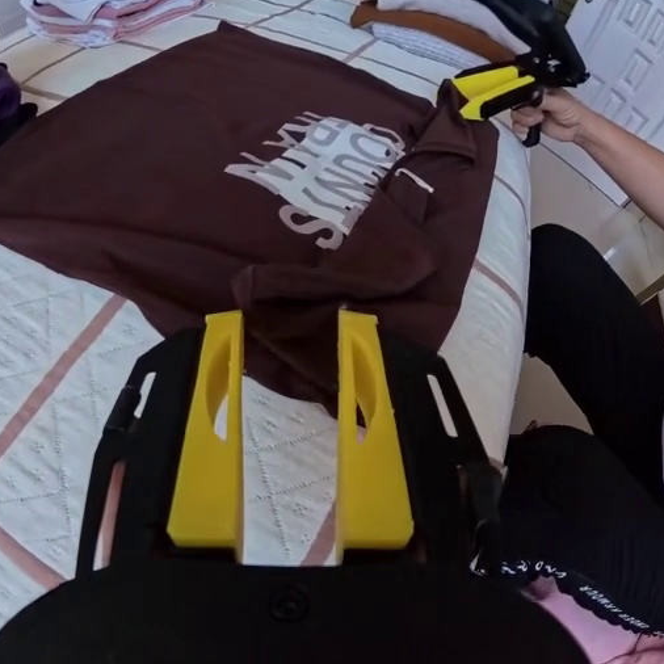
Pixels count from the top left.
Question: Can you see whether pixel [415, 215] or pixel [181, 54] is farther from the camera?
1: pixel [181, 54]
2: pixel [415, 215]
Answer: 1

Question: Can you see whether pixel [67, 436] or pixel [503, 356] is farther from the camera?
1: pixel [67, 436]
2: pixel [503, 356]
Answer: 2

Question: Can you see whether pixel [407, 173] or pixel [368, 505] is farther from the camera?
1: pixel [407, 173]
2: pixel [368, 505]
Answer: 1

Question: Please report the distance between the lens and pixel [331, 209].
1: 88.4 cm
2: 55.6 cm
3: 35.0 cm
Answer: 3

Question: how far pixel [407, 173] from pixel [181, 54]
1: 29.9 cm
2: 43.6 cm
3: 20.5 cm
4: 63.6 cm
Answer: 2

